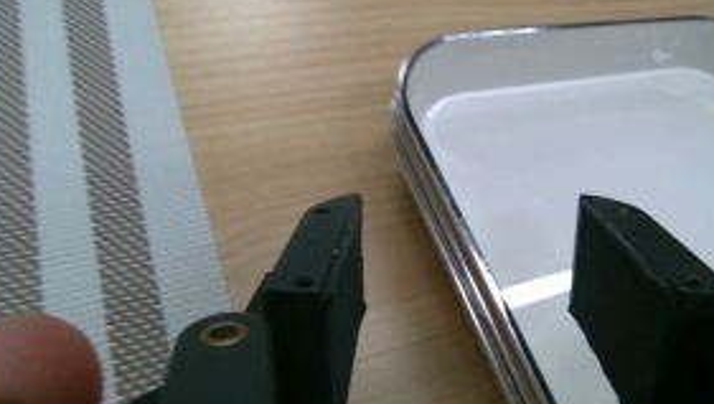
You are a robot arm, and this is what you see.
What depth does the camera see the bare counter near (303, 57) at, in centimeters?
18.7 cm

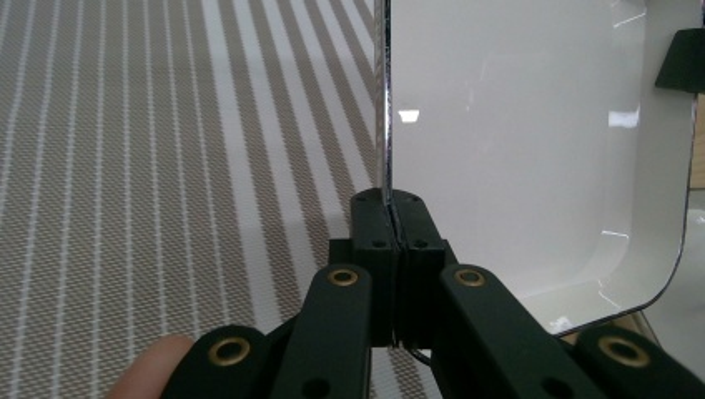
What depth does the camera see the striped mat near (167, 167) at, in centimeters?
19.2 cm

